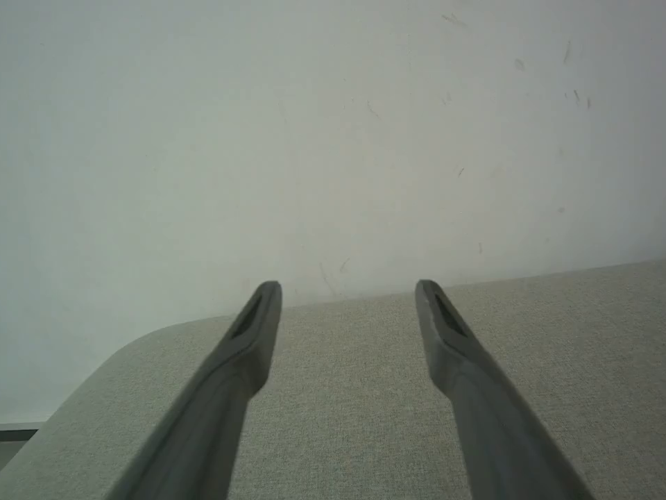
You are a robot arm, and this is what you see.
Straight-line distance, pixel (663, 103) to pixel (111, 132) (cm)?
Approx. 80.8 centimetres.
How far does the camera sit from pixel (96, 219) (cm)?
Approx. 58.8 centimetres.
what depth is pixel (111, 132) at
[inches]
Approx. 20.4 inches.
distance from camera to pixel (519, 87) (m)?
Approx. 0.442 metres.
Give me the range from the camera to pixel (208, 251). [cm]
Approx. 60.2 centimetres.
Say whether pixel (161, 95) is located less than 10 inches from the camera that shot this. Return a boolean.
False
